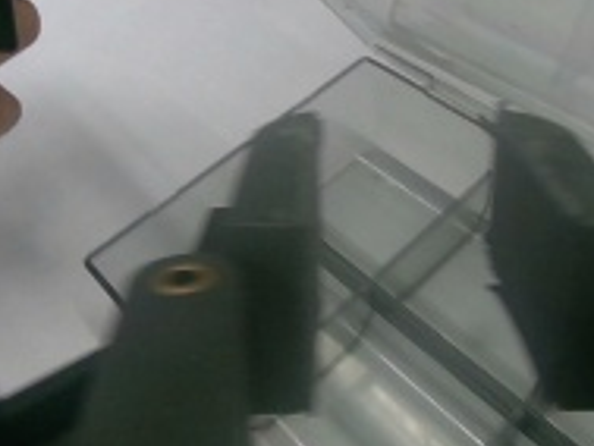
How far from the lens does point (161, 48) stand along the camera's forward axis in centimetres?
35.3

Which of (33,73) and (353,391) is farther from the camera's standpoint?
(33,73)

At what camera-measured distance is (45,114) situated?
337 mm

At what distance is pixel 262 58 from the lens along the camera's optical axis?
1.089 feet

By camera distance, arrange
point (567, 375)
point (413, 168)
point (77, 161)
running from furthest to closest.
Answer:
point (77, 161) → point (413, 168) → point (567, 375)

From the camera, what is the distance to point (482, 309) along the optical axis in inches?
8.91

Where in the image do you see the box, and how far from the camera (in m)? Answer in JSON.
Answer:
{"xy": [385, 318], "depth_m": 0.224}

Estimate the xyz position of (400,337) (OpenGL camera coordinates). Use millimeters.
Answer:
(34, -37, -224)

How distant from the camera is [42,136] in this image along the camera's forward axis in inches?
12.89

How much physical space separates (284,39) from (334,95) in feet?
0.34

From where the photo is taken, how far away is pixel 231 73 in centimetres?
33.0

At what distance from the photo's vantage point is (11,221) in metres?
0.30

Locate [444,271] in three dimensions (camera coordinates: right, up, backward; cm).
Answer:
(5.2, -1.7, -23.7)

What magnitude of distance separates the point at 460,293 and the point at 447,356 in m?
0.03

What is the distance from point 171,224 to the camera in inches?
8.93

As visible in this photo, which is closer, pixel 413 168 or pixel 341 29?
pixel 413 168

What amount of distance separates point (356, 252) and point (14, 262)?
13.7 cm

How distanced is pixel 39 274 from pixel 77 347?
0.04 metres
